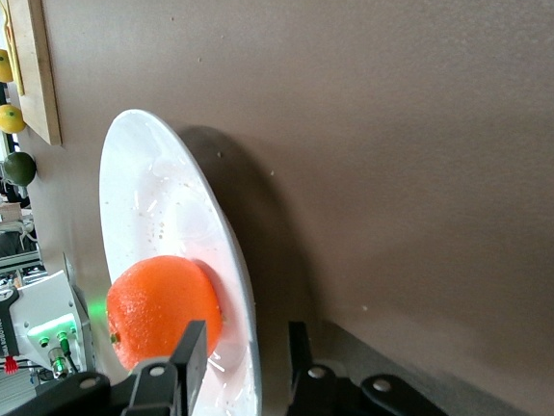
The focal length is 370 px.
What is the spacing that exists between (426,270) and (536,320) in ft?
0.104

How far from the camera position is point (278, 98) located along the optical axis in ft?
0.534

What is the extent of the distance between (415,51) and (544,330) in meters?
0.085

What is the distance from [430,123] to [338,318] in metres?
0.087

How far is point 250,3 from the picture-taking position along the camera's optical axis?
16.7cm

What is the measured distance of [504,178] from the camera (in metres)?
0.099

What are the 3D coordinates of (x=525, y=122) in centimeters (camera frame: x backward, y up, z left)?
(-9.3, 2.1, -6.2)

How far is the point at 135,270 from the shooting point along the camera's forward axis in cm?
20.8

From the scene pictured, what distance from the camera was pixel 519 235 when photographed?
0.098 m

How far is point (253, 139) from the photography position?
0.182 m

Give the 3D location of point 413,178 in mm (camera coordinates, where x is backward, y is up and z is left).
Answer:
(-119, 9, -44)

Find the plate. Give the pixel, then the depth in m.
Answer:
[155,202], 0.264 m

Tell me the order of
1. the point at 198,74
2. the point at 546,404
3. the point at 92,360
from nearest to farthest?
1. the point at 546,404
2. the point at 198,74
3. the point at 92,360

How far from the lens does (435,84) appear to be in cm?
10.8

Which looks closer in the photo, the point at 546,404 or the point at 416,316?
the point at 546,404

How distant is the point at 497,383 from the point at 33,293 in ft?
2.585

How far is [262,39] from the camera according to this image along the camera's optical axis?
0.538 feet

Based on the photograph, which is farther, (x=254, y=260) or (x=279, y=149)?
(x=254, y=260)
